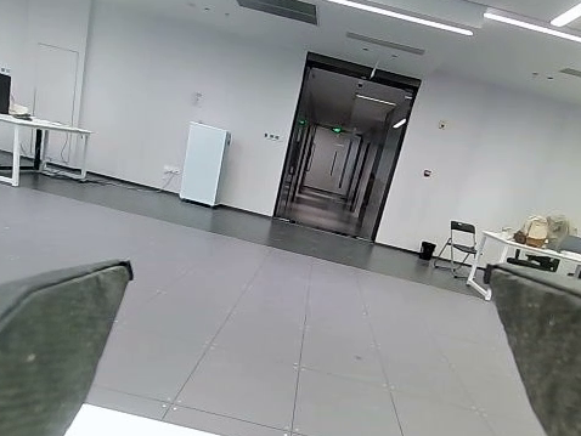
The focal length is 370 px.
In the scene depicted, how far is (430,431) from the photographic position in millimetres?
1380

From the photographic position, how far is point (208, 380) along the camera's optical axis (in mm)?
1417

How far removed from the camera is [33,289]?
0.073 m

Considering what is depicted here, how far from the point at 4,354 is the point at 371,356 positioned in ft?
6.560

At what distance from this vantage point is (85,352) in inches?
3.38

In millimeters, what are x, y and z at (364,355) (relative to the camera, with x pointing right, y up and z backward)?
(388, -726, -1877)

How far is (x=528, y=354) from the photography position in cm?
8.0

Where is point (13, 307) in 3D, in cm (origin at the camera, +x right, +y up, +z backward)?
(-5.1, -1.7, -7.0)

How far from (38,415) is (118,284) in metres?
0.034

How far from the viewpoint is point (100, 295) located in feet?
0.297

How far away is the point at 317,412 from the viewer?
4.464 ft

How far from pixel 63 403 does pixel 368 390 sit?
1.701 meters

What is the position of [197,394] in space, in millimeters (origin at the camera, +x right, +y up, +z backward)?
(-342, -650, -1332)

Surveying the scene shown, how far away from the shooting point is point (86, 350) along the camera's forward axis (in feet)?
0.283

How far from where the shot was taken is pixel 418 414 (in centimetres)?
146.3

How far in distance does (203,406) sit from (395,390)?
2.846ft
